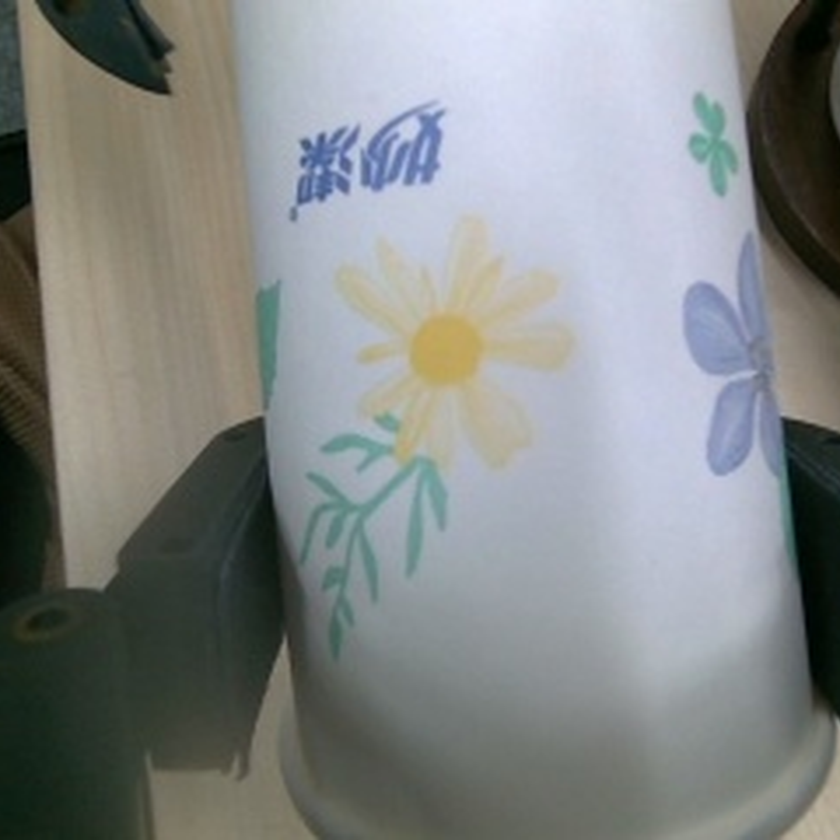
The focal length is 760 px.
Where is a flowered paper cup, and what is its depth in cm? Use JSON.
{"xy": [554, 691], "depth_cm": 5.6}
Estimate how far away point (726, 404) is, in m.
0.060
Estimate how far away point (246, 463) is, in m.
0.077
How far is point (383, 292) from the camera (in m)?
0.058
